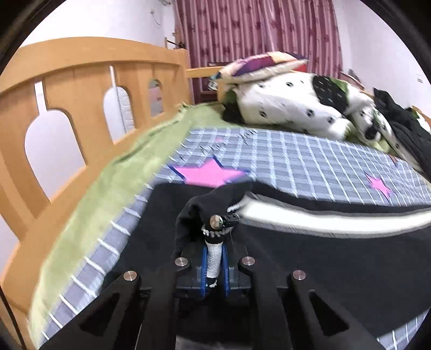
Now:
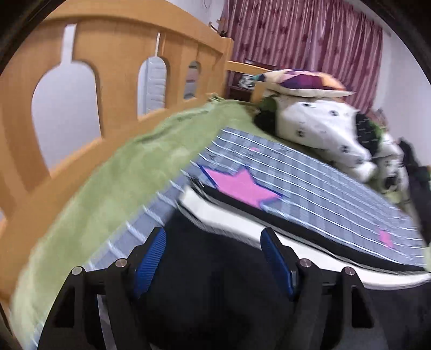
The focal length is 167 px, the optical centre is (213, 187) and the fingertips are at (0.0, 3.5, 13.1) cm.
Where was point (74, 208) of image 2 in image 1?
[72, 222]
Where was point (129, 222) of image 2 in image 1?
[113, 221]
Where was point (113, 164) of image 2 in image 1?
[99, 183]
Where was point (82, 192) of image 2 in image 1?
[77, 209]
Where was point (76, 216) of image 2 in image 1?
[74, 227]
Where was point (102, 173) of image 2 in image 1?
[91, 192]
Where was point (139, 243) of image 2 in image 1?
[123, 235]
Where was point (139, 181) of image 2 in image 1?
[120, 190]
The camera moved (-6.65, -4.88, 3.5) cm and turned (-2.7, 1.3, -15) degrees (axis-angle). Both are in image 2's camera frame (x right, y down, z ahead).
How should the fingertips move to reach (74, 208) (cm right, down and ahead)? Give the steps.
Match in image 1: (72, 222)
Lens distortion: too large to triangulate
Estimated depth ≈ 19.1 cm
Right of the camera ≈ -21.7 cm
Down from the camera ≈ 3.3 cm
Offset = (right, down, depth) - fingertips = (-21.7, 3.3, 19.1) - (0.0, 3.5, 13.1) = (-21.7, -0.2, 6.0) cm
Would the fingertips close on that exact spot? no
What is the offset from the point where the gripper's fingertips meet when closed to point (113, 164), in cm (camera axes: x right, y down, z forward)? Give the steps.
Match in image 1: (99, 183)
Lens distortion: too large to triangulate
Estimated depth ≈ 28.4 cm
Right of the camera ≈ -19.6 cm
Down from the camera ≈ -4.5 cm
Offset = (right, down, depth) - fingertips = (-19.6, -4.5, 28.4) - (0.0, 3.5, 13.1) = (-19.6, -8.0, 15.3) cm
Would the fingertips close on that exact spot? no
